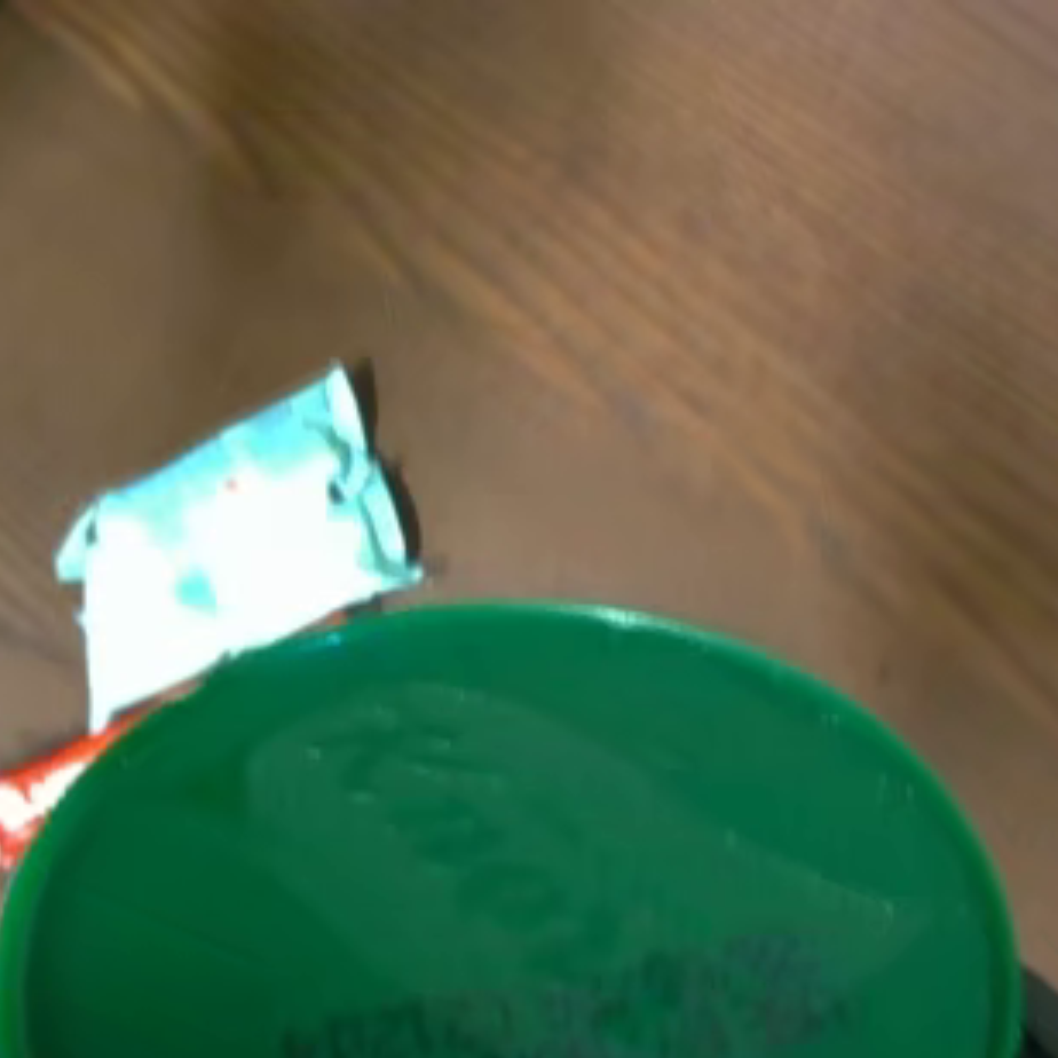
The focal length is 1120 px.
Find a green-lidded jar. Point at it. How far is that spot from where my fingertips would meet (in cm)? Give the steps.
Where the fingertips would meet: pixel (478, 1022), depth ≈ 9.5 cm
Green-lidded jar: pixel (503, 949), depth ≈ 6.8 cm
Forward = object depth - fingertip depth = 6.8 - 9.5 = -2.7 cm
Right of the fingertips ≈ 0.2 cm
Down from the fingertips ≈ -1.4 cm
Straight-line distance = √(forward² + right² + down²) = √((-2.7)² + 0.2² + (-1.4)²) = 3.0 cm
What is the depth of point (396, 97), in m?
0.422
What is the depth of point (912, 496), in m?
0.376
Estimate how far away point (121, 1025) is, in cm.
6.4
